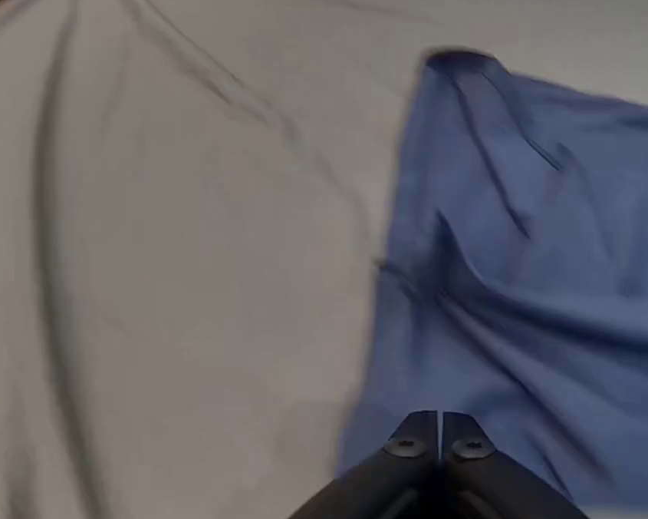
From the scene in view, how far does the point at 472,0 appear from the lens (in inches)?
18.83

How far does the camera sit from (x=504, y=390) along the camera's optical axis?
19.6 cm

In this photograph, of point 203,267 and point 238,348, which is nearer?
point 238,348

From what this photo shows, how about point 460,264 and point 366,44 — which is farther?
point 366,44

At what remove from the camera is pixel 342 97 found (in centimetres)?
34.2

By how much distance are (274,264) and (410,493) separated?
0.180 metres

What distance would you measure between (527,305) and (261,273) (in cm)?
14.5

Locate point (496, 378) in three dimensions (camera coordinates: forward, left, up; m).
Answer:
(0.200, -0.083, -0.061)

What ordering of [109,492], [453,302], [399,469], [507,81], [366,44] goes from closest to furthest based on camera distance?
[399,469], [109,492], [453,302], [507,81], [366,44]

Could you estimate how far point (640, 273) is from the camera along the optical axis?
0.723 ft

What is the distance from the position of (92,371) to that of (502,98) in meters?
0.352

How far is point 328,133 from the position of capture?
31.4 centimetres

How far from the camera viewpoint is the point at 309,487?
7.00 inches

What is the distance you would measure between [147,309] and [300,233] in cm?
9.9

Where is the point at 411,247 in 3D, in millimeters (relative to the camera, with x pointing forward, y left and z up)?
(247, -50, 7)

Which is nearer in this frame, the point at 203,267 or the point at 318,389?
the point at 318,389

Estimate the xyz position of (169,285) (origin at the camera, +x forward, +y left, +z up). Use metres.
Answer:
(0.244, 0.089, -0.016)

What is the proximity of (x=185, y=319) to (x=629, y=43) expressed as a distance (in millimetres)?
589

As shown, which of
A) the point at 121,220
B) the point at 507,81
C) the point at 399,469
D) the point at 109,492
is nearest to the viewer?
the point at 399,469

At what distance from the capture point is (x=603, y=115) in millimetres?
310

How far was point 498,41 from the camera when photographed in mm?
403

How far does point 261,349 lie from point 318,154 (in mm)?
145

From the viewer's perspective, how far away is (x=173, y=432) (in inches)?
7.69
